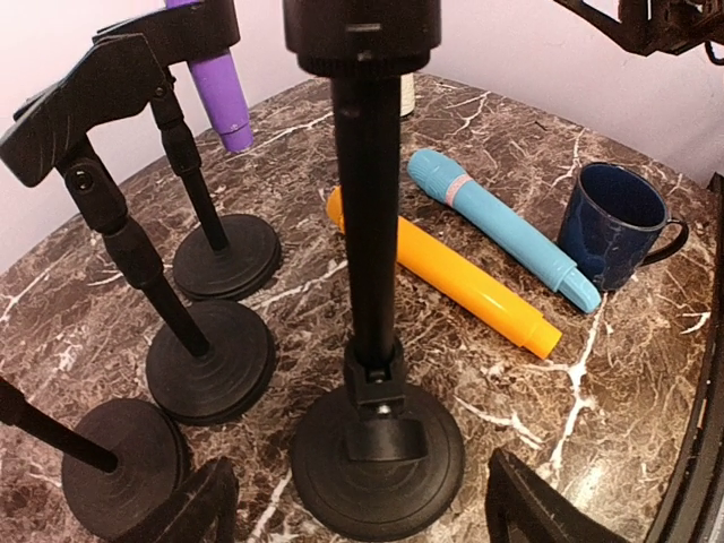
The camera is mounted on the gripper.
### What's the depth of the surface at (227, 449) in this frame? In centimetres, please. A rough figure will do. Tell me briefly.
The distance between the lens and the surface at (227, 449) is 24 cm.

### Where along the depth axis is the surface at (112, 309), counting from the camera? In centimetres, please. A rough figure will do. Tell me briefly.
The z-distance from the camera to the surface at (112, 309) is 33 cm.

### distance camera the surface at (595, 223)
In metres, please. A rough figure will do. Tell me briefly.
The surface at (595, 223) appears at a camera distance of 0.26 m.

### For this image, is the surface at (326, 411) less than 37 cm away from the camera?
Yes

